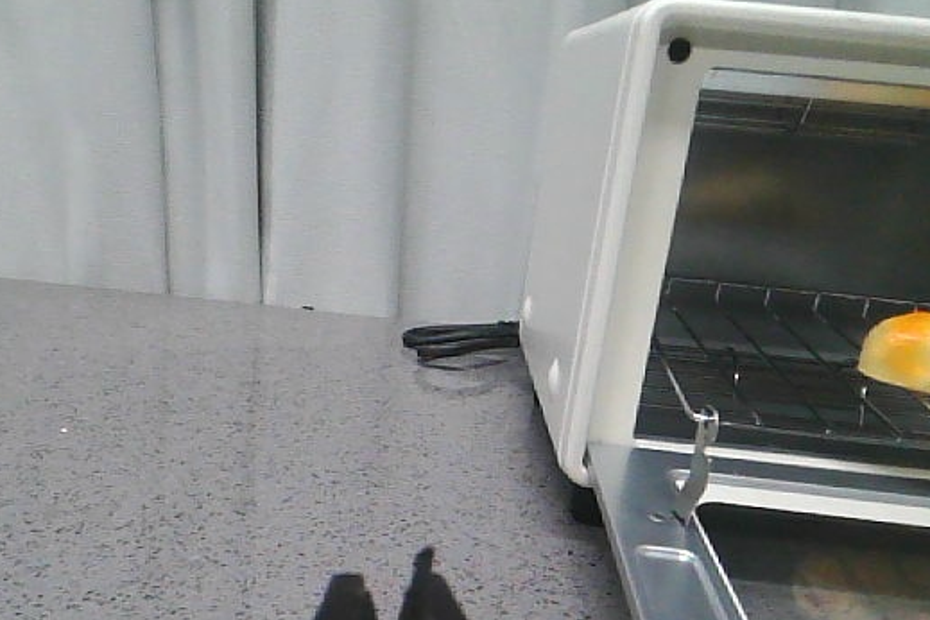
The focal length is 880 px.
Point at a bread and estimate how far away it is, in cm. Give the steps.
Pixel: (920, 346)
Edge pixels: (909, 312), (909, 389)
Span in the image = 389 - 312 = 77 px
True span: about 2.9 cm
Depth = focal length * true span / span in the image = 880 * 2.9 / 77 = 33.1 cm
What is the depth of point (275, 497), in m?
0.37
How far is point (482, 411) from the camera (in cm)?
49.4
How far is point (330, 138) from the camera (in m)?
0.62
